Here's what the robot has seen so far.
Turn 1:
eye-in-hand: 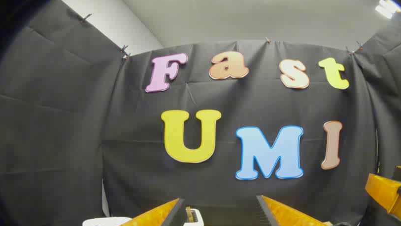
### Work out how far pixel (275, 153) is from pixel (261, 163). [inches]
3.8 inches

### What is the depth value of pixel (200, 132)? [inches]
35.3 inches

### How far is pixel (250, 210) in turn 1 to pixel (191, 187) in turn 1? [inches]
14.9 inches

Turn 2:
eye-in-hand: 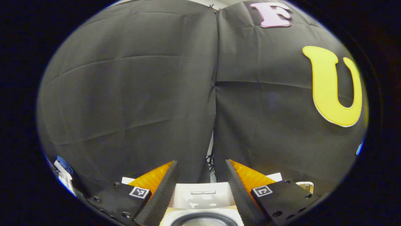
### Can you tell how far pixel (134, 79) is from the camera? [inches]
16.8 inches

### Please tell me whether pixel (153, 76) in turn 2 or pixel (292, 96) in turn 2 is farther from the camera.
pixel (153, 76) in turn 2

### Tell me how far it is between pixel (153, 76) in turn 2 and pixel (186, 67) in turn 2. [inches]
6.9 inches

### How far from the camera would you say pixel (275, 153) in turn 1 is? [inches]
29.4 inches

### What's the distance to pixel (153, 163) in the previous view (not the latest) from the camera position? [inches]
34.6 inches

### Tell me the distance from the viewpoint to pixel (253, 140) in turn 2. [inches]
19.9 inches

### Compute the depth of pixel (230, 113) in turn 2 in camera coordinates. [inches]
23.2 inches

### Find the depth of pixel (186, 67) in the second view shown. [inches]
20.9 inches

